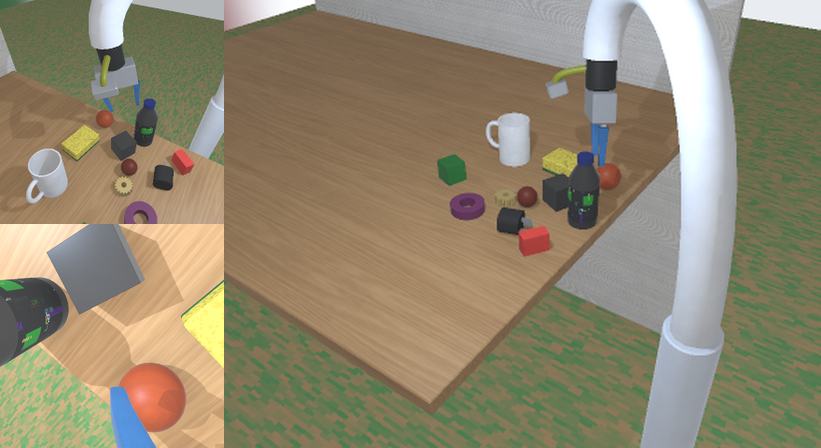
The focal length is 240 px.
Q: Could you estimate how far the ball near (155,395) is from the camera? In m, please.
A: 0.177 meters.
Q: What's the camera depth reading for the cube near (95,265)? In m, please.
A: 0.163 meters.
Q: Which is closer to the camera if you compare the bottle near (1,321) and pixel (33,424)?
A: The bottle near (1,321).
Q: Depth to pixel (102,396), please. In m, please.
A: 0.246 meters.
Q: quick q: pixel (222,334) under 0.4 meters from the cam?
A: Yes.
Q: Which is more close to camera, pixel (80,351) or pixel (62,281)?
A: Pixel (62,281).
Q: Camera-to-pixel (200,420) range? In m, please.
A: 0.232 meters.
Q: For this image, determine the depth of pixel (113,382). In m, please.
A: 0.240 meters.
